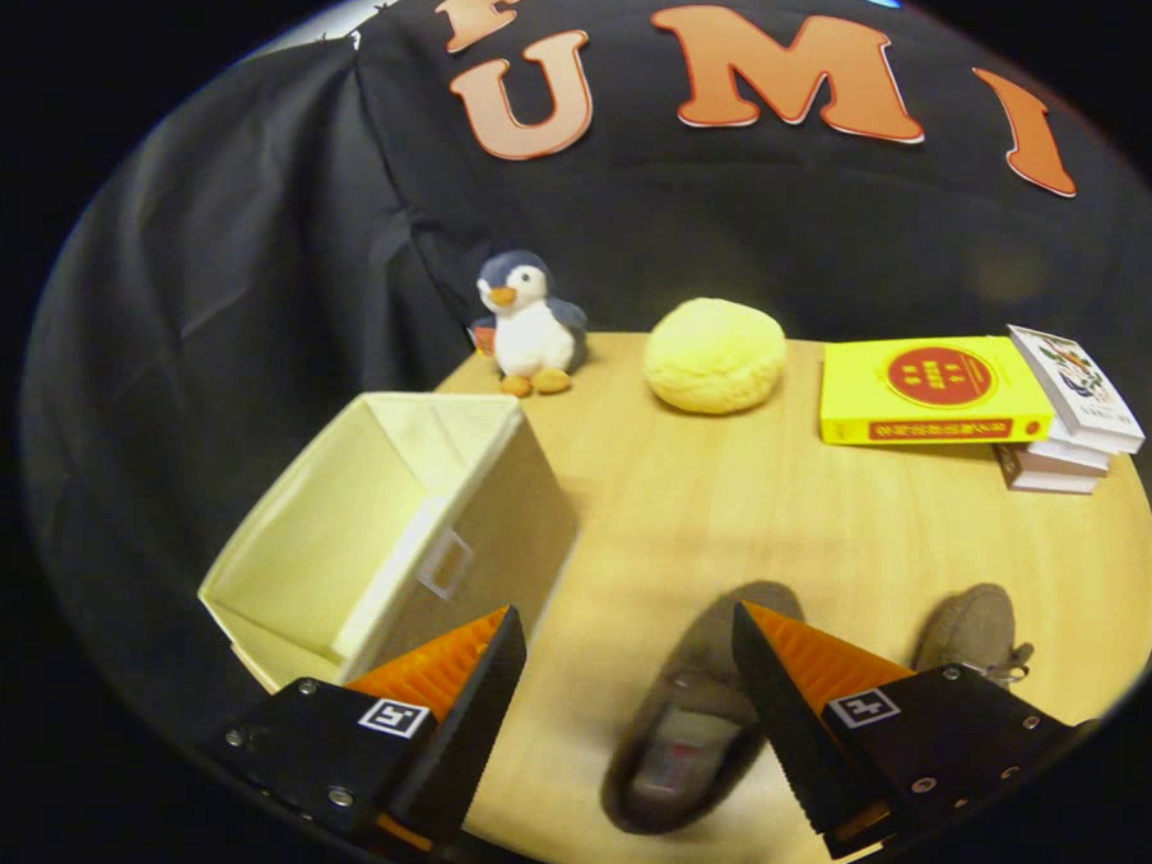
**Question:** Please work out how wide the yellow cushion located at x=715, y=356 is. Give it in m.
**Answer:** 0.159

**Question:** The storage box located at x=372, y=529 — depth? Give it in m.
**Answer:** 0.342

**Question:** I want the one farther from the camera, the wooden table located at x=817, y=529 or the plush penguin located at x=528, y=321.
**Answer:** plush penguin

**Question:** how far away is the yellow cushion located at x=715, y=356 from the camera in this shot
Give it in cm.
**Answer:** 41.6

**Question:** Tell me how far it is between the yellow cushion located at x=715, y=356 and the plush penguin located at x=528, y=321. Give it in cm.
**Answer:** 25.7

